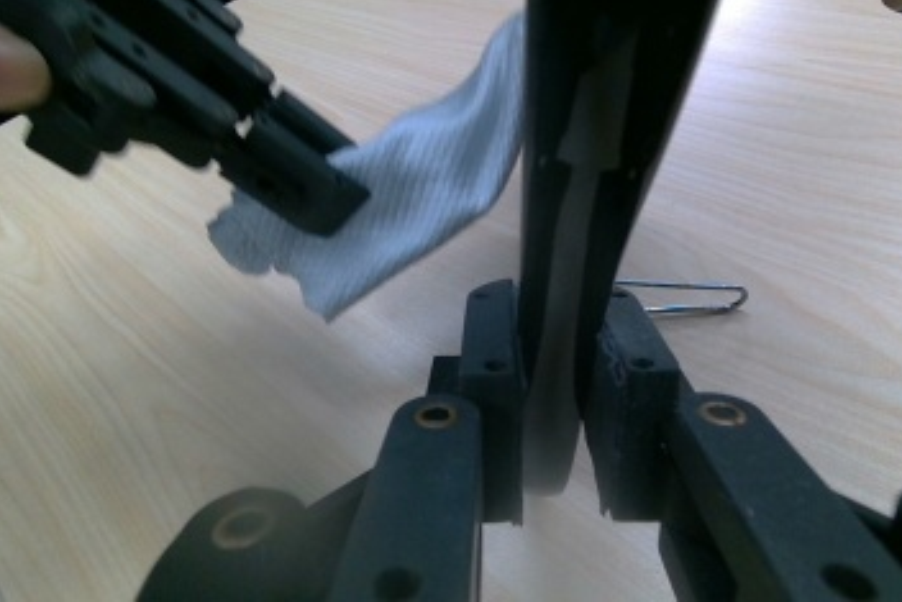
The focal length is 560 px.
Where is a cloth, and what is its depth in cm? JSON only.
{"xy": [434, 167], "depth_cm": 17.0}
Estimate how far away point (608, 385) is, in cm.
8.1
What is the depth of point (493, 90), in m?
0.17
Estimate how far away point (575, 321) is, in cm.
8.2
